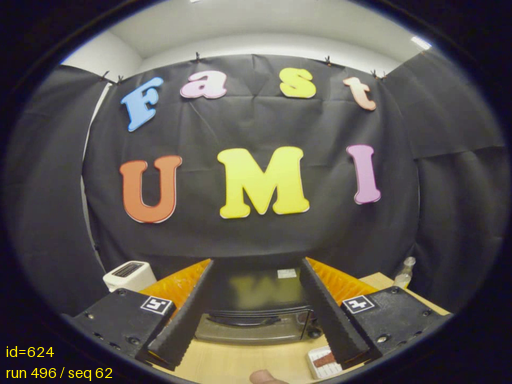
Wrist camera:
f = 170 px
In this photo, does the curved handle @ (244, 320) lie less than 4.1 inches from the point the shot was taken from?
no
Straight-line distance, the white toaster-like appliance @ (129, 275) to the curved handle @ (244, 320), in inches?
17.1 inches
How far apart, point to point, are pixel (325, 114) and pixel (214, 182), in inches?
24.5 inches
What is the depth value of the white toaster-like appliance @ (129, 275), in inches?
15.1 inches
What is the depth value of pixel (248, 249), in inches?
24.3 inches
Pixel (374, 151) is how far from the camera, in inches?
25.9 inches
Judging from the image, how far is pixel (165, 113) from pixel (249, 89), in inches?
16.3 inches
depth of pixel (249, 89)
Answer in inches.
26.4 inches
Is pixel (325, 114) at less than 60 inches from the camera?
yes
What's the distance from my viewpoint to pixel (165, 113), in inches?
24.7 inches
